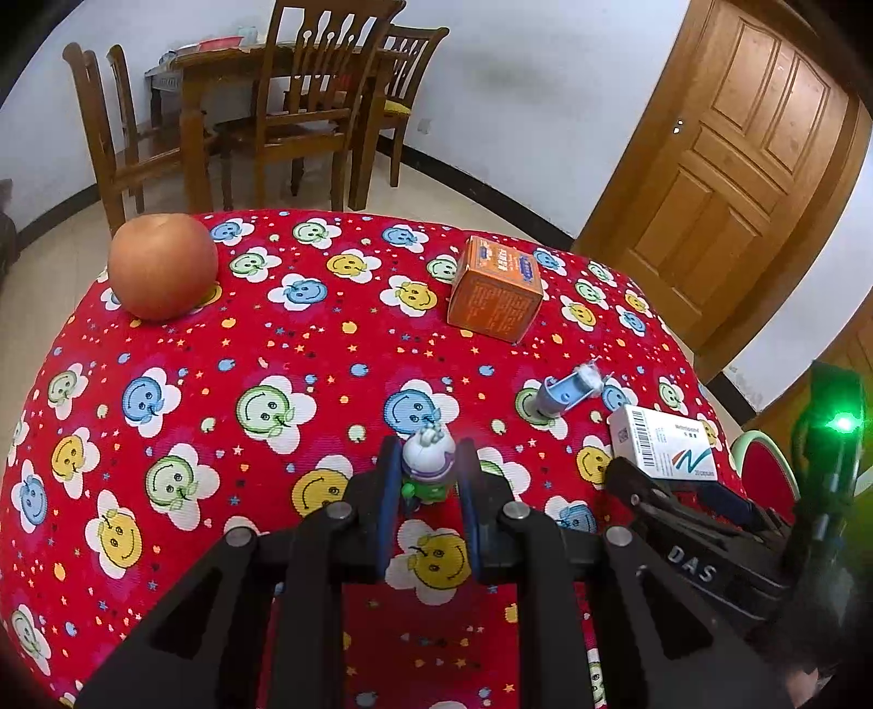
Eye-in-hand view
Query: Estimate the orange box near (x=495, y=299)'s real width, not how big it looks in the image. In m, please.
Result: I'd estimate 0.052 m.
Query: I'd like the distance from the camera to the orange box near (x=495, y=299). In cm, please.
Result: Its depth is about 19.0 cm.
